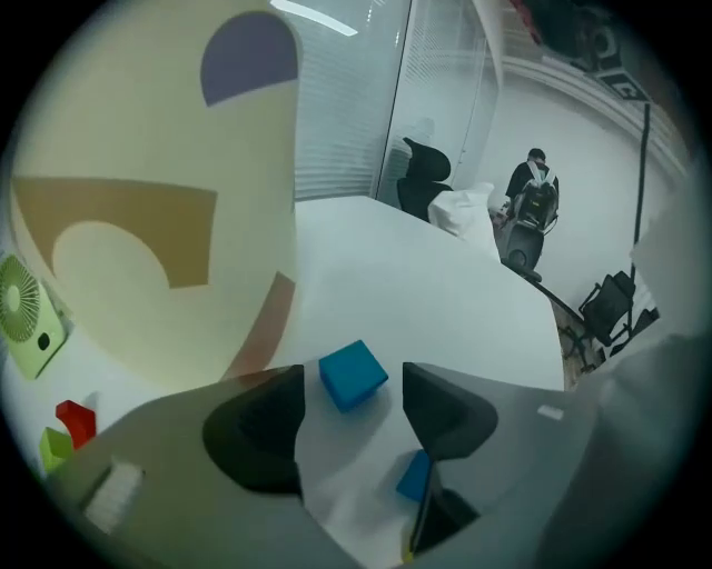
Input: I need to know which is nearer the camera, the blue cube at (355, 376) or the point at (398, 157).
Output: blue cube at (355, 376)
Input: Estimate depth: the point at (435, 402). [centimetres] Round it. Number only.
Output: 6
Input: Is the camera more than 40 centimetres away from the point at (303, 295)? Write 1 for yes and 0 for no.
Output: 0
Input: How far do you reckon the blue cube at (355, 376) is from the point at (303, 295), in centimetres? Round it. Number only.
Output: 11
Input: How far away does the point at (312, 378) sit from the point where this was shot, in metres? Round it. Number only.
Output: 0.11
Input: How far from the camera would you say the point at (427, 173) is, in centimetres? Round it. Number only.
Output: 60
